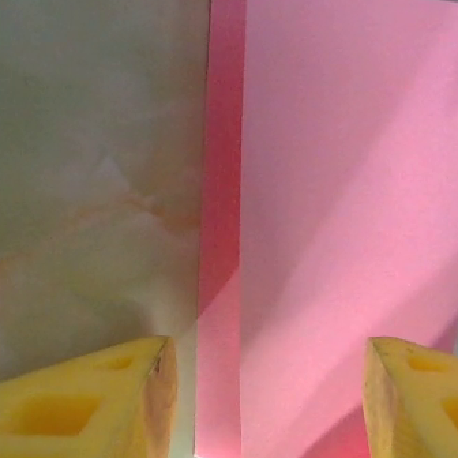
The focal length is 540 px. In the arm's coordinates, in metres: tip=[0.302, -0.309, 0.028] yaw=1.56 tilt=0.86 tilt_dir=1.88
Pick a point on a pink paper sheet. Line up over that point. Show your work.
Pink paper sheet: pixel (349, 104)
Going straight down, the gripper lands at: (252, 320)
Error right in the image ≈ 0.027 m
Error up in the image ≈ 0.036 m
Image right, in the arm's axes = (cos(yaw), sin(yaw)) = (cos(1.56), sin(1.56)) = (0.011, 1.000)
Image up, in the arm's axes = (-sin(yaw), cos(yaw)) = (-1.000, 0.011)
Move = error right × image right + error up × image up = 0.027 × (0.011, 1.000) + 0.036 × (-1.000, 0.011) = (-0.036, 0.027) m
Target = tip + move = (0.302, -0.309) + (-0.036, 0.027) = (0.266, -0.282) m
Distance to move = √((-0.036)² + 0.027²) = 0.045 m
Lined up before moving (within 0.02 m)? 0.045 ≥ 0.02, so no
